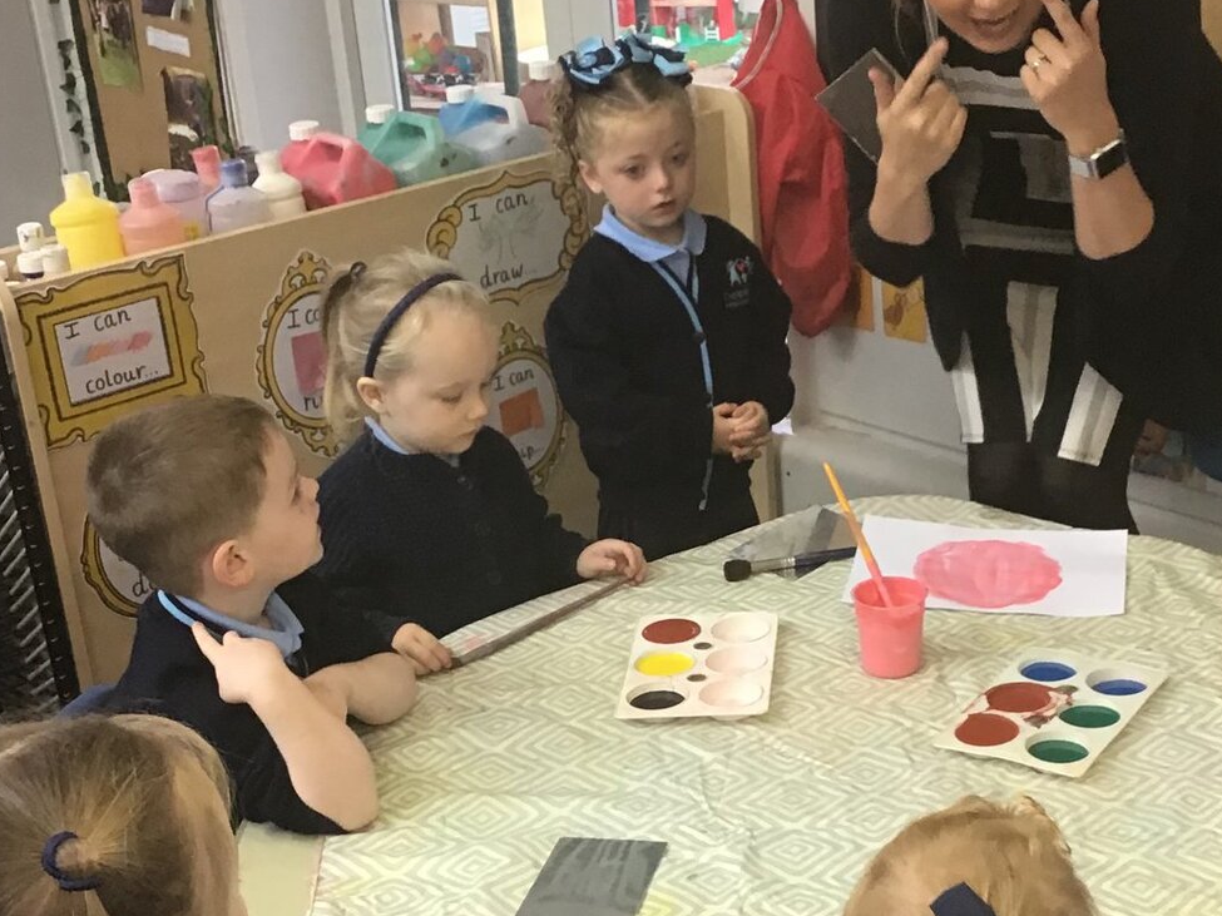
The true length of the paint palette at column 1054, row 711, not its pixel size, is 18 centimetres.
Looking through the camera, the paint bottle at column 412, row 145 is about 293 centimetres away.
